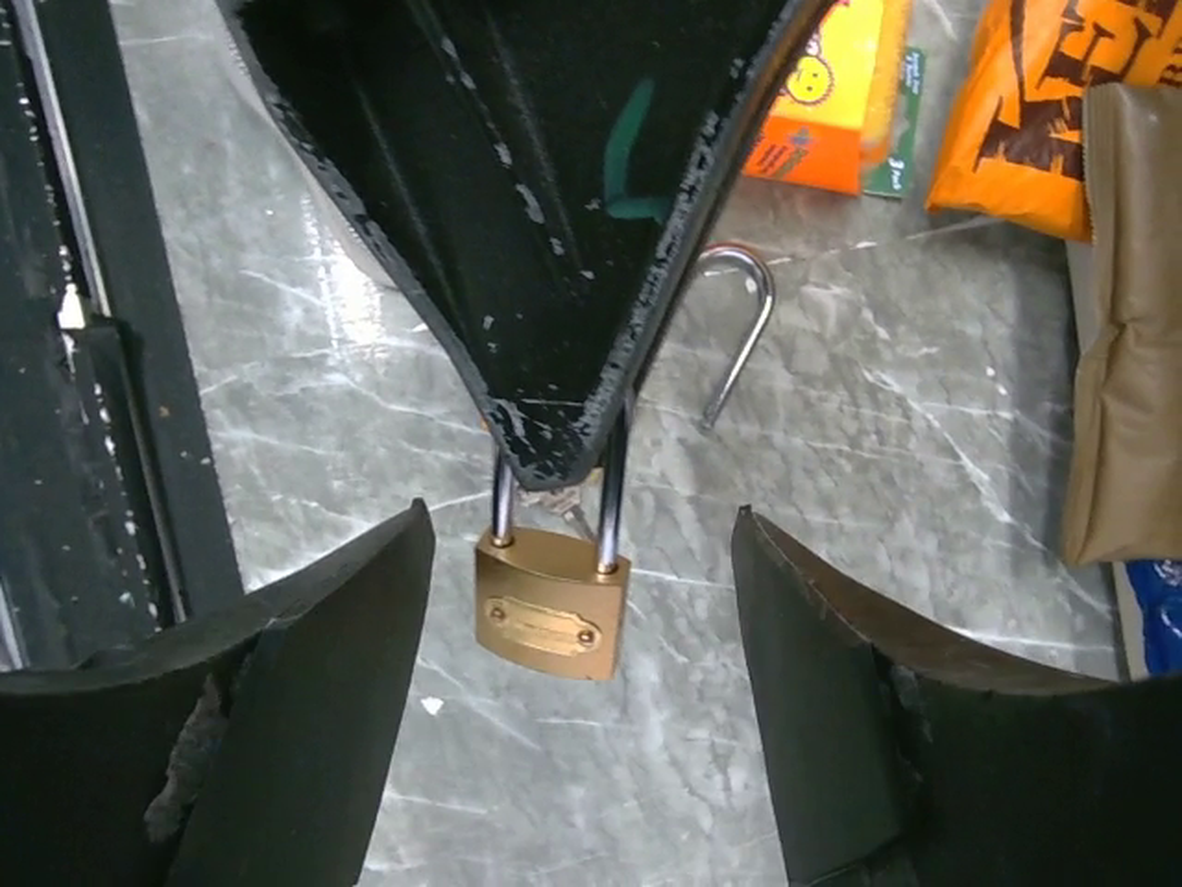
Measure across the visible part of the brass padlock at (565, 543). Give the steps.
True span ≈ 2.7 cm
Endpoints: (478, 544), (617, 543)
Apparent span = sqrt((617 - 478)^2 + (544 - 543)^2) = 139 px
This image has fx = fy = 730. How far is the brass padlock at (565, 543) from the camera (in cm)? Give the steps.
Depth = focal length * true span / apparent span = 730 * 2.7 / 139 = 14.2 cm
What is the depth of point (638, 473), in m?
0.335
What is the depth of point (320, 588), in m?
0.100
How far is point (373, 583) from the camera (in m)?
0.114
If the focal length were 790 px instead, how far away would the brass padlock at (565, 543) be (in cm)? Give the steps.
Depth = focal length * true span / apparent span = 790 * 2.7 / 139 = 15.3 cm
